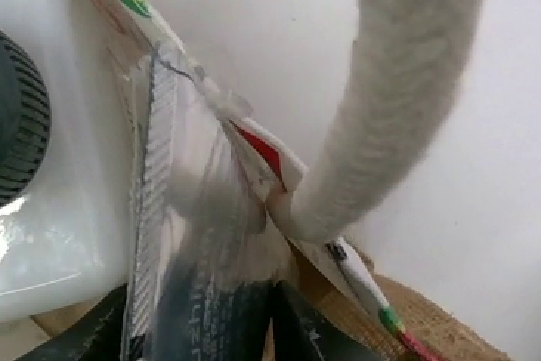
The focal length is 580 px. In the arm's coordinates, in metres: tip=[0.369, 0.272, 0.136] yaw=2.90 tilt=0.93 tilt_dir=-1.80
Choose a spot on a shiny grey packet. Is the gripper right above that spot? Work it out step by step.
Shiny grey packet: at (212, 255)
Going straight down, the gripper lands at: (202, 293)
Error right in the picture ≈ 0.002 m
Error up in the picture ≈ 0.011 m
Picture right, in the arm's axes = (cos(yaw), sin(yaw)) = (cos(2.90), sin(2.90)) = (-0.971, 0.239)
Picture up, in the arm's axes = (-sin(yaw), cos(yaw)) = (-0.239, -0.971)
Move = error right * picture right + error up * picture up = 0.002 * (-0.971, 0.239) + 0.011 * (-0.239, -0.971) = (-0.005, -0.010) m
Target = tip + move = (0.369, 0.272) + (-0.005, -0.010) = (0.364, 0.262) m
Distance to move = sqrt((-0.005)^2 + (-0.010)^2) = 0.011 m
Lined up (within 0.02 m)? 0.011 < 0.02, so yes
